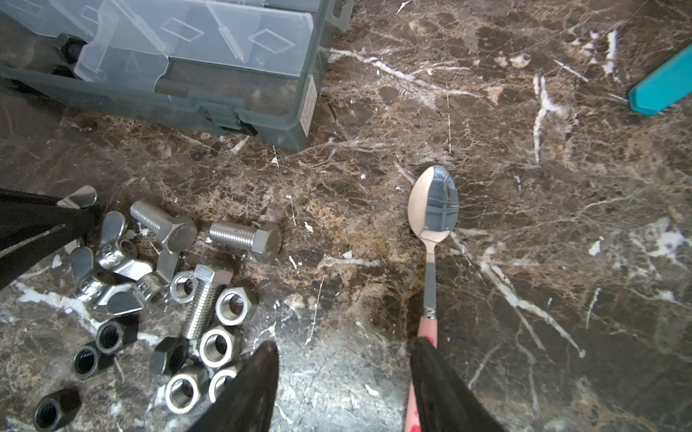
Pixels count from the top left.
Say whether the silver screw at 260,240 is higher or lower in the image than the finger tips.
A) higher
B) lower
A

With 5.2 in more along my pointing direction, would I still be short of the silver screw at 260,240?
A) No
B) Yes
A

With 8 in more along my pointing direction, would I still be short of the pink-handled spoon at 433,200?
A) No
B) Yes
A

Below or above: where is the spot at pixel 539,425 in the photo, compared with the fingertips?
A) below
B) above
A

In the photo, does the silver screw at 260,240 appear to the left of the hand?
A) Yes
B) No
A

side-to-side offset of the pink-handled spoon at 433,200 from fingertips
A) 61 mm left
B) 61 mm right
B

